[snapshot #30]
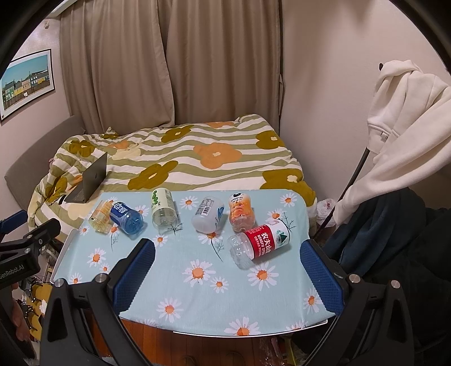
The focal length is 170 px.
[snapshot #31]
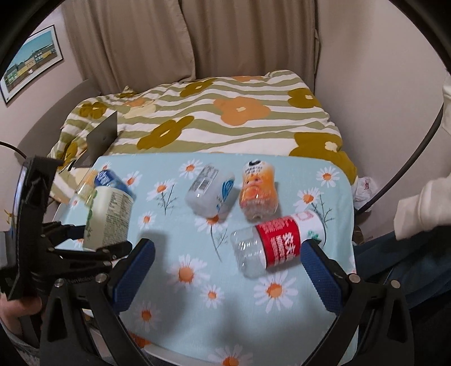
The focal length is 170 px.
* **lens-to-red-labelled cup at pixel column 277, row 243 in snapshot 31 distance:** 20 cm
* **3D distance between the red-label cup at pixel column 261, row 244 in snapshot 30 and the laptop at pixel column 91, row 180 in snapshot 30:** 100 cm
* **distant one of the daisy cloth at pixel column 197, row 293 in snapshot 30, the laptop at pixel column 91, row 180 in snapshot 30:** the laptop
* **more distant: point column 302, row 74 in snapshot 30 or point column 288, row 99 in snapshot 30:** point column 288, row 99 in snapshot 30
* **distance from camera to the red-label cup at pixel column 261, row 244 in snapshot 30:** 33 cm
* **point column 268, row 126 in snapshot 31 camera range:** 71 cm
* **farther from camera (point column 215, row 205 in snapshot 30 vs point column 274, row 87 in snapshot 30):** point column 274, row 87 in snapshot 30
